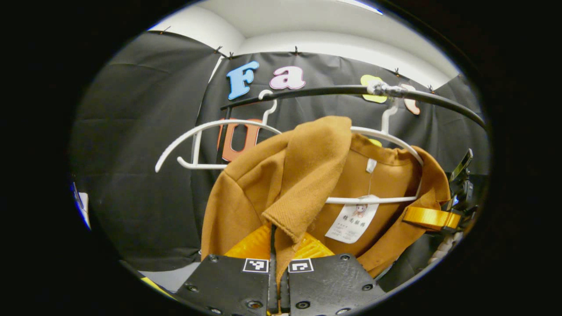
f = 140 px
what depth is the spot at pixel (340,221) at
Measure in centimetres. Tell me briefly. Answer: 15.4 cm, roughly.
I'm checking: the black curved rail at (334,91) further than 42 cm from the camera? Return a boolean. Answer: false
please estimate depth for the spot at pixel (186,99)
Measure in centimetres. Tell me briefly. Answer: Roughly 62.3 cm.
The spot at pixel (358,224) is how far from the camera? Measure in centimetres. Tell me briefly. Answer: Approximately 15.0 cm.
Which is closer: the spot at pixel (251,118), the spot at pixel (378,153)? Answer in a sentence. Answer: Pretty sure it's the spot at pixel (378,153).
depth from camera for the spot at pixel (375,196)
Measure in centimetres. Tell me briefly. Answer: Looks like 15.2 cm.
